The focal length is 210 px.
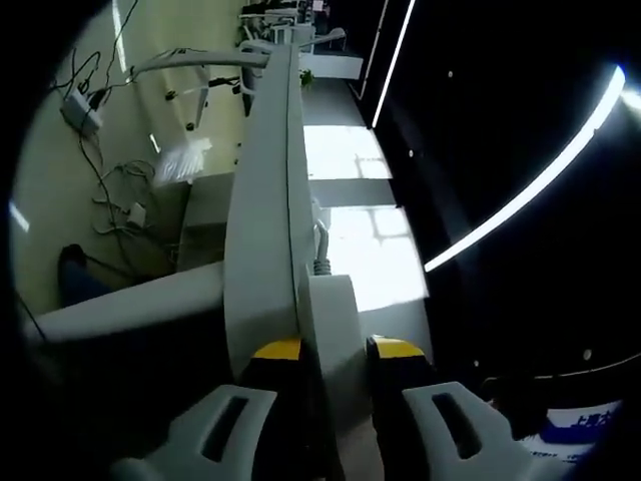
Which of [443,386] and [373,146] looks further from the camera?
[373,146]

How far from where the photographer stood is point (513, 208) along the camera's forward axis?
1281 mm

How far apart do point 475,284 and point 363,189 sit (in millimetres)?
2263

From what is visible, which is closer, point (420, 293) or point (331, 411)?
point (331, 411)

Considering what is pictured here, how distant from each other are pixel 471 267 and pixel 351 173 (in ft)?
8.247

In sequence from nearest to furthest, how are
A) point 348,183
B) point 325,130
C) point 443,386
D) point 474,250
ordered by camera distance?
1. point 443,386
2. point 474,250
3. point 348,183
4. point 325,130

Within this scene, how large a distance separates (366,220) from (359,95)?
12.736 feet

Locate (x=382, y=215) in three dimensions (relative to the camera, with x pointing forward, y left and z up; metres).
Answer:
(3.302, -0.760, 0.392)

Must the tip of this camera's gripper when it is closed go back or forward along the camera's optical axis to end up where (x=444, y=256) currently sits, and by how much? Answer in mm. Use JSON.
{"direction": "forward", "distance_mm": 2302}

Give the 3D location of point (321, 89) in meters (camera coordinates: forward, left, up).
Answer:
(4.728, 0.381, 4.166)

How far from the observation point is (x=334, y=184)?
3363 millimetres

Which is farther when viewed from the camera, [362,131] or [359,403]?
[362,131]

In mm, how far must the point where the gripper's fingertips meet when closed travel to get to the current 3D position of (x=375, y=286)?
2801

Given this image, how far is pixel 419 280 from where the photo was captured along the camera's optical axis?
2928 millimetres

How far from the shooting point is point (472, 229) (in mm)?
2153

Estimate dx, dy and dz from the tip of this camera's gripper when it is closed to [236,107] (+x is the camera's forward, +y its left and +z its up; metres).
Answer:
(0.154, 0.165, 0.277)

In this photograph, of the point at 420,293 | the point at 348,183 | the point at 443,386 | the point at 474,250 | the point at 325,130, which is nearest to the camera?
the point at 443,386

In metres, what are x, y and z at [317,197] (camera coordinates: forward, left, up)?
(3.202, 0.259, 0.656)

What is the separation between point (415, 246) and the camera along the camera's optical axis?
315.6cm

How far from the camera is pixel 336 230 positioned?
10.074 feet

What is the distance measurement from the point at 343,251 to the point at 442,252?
4.740 feet

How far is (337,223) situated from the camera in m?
3.121

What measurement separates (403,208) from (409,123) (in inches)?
59.30

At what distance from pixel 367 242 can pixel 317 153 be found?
1.941 meters

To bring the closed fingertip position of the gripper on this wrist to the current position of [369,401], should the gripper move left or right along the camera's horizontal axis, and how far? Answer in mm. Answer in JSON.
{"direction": "right", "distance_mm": 20}

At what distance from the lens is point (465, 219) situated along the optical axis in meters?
2.248

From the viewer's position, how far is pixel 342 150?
3840 mm
